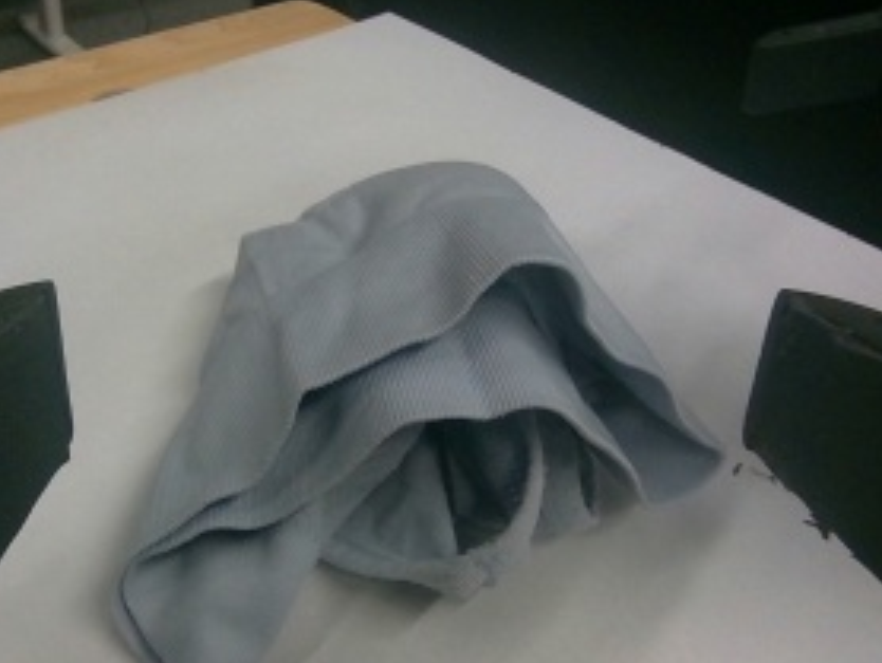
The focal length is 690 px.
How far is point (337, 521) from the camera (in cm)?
22.0
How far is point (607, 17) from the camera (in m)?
0.856
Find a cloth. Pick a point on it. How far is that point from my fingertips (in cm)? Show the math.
Where the fingertips would meet: pixel (401, 333), depth ≈ 11.4 cm
Cloth: pixel (417, 382), depth ≈ 18.1 cm
Ahead = object depth - fingertip depth = 18.1 - 11.4 = 6.7 cm
Right of the fingertips ≈ 1.0 cm
Down from the fingertips ≈ 1.7 cm
Straight-line distance = √(ahead² + right² + down²) = √(6.7² + 1.0² + 1.7²) = 7.0 cm
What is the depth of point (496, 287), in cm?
19.9
